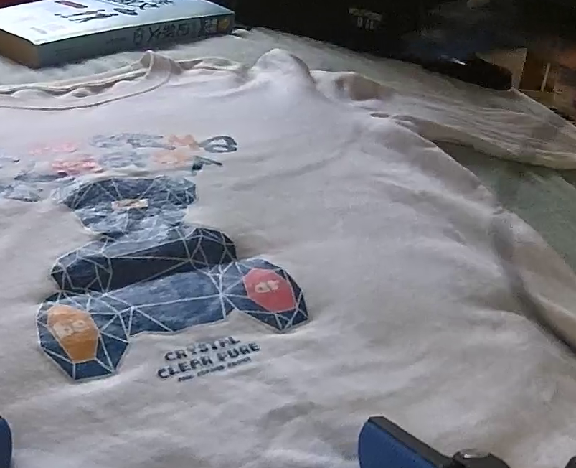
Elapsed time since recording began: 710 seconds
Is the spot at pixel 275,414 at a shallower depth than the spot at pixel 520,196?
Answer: Yep
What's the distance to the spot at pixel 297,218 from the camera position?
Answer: 26.0 centimetres
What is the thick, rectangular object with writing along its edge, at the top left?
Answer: It looks like a book.
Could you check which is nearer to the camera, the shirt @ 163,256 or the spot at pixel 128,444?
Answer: The spot at pixel 128,444
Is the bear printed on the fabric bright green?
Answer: No, it's mostly dark blue.
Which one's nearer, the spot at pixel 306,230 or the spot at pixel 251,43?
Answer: The spot at pixel 306,230
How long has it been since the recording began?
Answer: It has been 710 seconds since the recording began.
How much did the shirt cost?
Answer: The photo can't show that.
